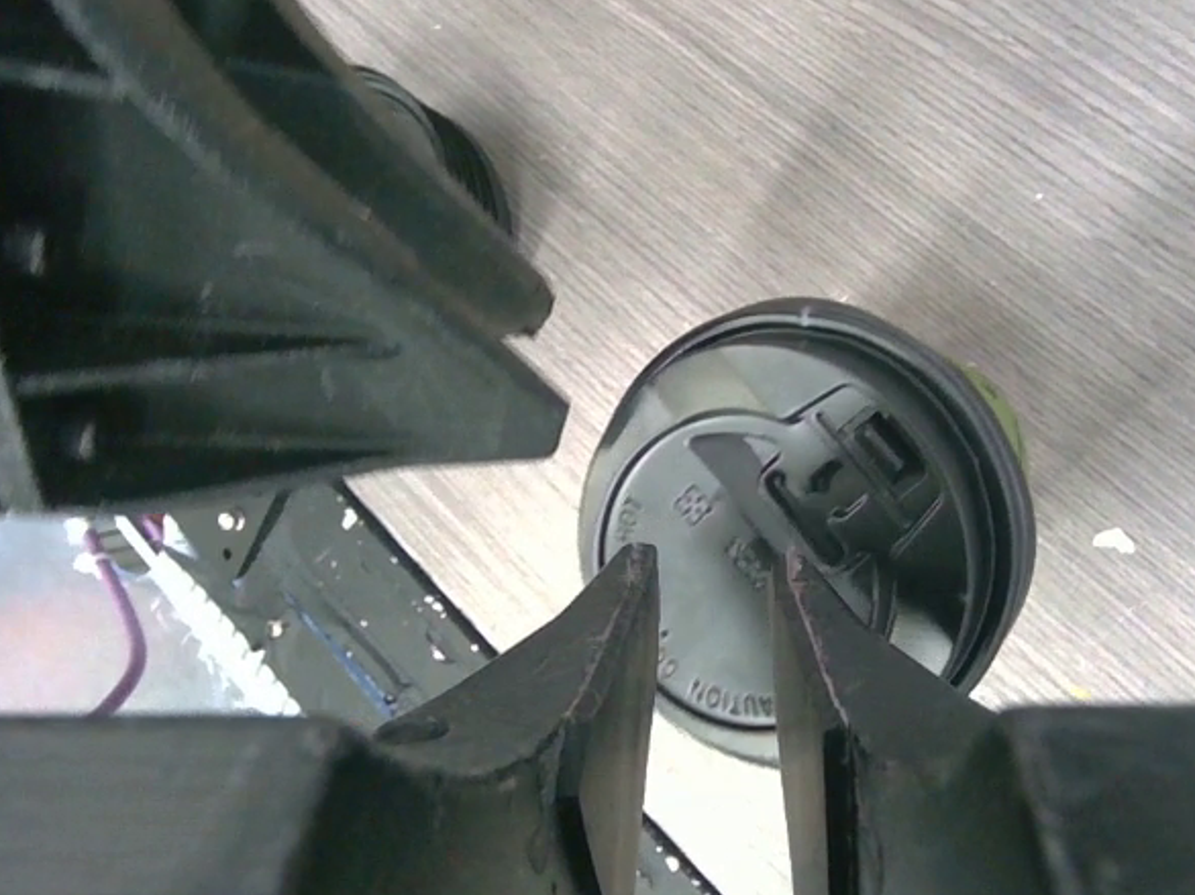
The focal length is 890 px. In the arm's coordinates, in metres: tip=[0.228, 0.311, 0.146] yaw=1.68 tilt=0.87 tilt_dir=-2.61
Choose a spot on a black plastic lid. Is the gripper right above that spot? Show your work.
Black plastic lid: at (802, 437)
Spot straight below the gripper: (744, 551)
Gap right in the image ≈ 0.012 m
Gap up in the image ≈ 0.022 m
Image right, in the arm's axes = (cos(yaw), sin(yaw)) = (cos(1.68), sin(1.68)) = (-0.109, 0.994)
Image up, in the arm's axes = (-sin(yaw), cos(yaw)) = (-0.994, -0.109)
Move = gap right * image right + gap up * image up = 0.012 * (-0.109, 0.994) + 0.022 * (-0.994, -0.109) = (-0.023, 0.010) m
New position = tip + move = (0.228, 0.311) + (-0.023, 0.010) = (0.205, 0.321) m
Distance to move = sqrt((-0.023)^2 + 0.010^2) = 0.025 m
Lined up (within 0.02 m)? 0.025 >= 0.02, so no
